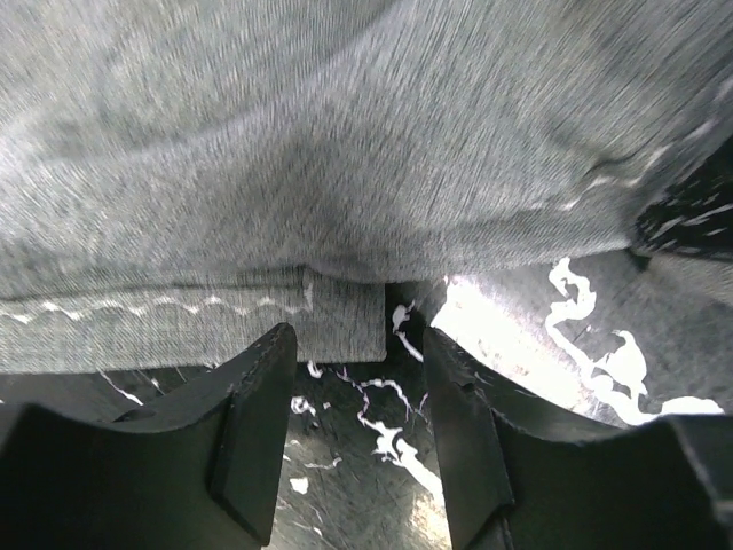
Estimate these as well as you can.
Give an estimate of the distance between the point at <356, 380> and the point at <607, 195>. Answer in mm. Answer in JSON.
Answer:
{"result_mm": 101}
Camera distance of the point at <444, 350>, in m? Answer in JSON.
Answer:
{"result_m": 0.119}
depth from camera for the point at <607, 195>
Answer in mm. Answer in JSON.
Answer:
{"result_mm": 131}
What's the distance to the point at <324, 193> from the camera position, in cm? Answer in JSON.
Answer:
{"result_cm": 13.0}
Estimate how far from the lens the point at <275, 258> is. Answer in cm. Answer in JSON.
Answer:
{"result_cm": 14.4}
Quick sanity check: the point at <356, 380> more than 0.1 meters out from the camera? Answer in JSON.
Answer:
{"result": true}
